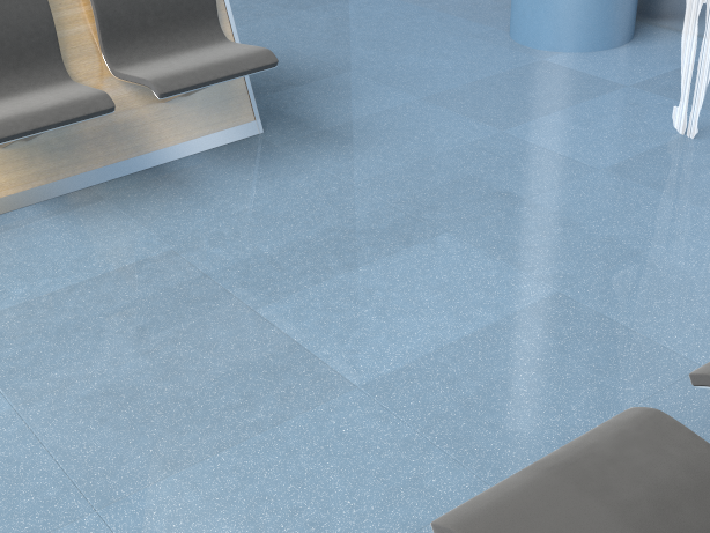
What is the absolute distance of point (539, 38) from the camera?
16.1 ft

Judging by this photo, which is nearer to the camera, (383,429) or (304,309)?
(383,429)

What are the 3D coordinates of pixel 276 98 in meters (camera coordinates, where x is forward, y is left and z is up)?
(4.49, 0.34, 0.73)

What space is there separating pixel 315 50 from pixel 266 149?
48.4 inches

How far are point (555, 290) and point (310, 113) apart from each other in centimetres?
167

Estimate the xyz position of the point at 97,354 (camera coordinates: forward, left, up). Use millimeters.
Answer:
(2786, 709, -242)

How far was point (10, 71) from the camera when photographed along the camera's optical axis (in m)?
3.54

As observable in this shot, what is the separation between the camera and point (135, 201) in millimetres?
3631

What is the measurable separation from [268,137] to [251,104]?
0.48 feet

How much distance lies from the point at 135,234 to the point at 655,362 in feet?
5.61

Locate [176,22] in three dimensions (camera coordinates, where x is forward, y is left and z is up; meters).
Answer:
(3.88, 0.67, 0.92)

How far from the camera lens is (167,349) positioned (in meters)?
2.80

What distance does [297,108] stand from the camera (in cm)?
438

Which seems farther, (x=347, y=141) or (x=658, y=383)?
(x=347, y=141)

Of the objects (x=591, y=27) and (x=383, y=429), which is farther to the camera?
(x=591, y=27)

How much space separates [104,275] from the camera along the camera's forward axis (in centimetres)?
317

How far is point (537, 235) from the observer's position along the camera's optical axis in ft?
10.9

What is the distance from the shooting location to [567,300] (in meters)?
2.97

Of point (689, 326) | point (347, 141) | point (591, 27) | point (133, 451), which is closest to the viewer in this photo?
point (133, 451)

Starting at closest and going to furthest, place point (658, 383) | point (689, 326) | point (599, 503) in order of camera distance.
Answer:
1. point (599, 503)
2. point (658, 383)
3. point (689, 326)

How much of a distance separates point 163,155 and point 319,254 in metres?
0.99

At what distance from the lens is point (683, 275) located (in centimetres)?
307

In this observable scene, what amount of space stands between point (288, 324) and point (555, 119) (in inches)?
69.8
